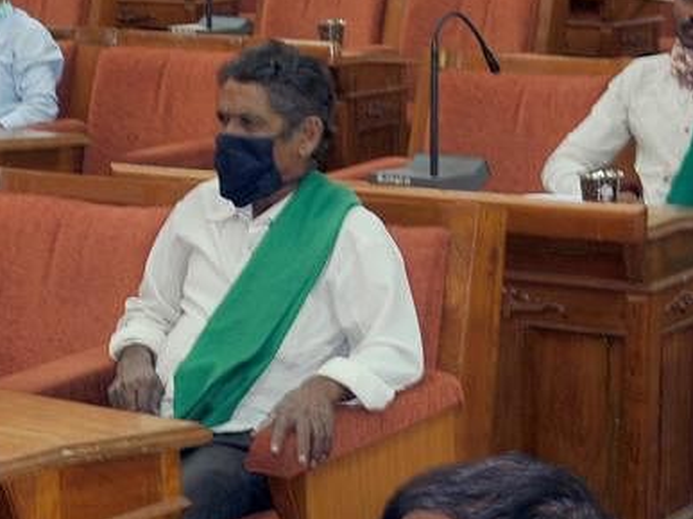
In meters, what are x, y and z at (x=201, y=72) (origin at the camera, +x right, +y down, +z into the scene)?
(-0.36, -0.47, 5.25)

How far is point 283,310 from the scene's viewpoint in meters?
3.22

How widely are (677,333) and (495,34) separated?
241 centimetres

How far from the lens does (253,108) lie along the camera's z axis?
334cm

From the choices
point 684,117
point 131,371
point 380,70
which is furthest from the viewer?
point 380,70

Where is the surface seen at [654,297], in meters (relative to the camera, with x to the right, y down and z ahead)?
(0.56, 0.07, 3.78)

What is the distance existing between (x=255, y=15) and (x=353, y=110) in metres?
1.63

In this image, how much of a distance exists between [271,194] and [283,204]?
0.04 meters

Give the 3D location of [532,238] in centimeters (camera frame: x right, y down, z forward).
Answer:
(34, -4, 387)

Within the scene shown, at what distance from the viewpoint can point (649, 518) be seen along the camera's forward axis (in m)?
3.79

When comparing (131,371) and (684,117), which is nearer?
(131,371)

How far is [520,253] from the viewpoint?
390 cm

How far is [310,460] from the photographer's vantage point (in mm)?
2892

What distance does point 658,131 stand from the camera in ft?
15.4

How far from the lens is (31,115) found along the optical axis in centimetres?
549

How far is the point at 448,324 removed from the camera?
3255 millimetres

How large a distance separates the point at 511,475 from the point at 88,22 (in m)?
5.42

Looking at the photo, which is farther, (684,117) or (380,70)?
(380,70)

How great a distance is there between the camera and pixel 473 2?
624 cm

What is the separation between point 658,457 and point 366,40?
114 inches

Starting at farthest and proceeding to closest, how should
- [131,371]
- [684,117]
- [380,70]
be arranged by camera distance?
[380,70] → [684,117] → [131,371]

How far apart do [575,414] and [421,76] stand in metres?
1.81
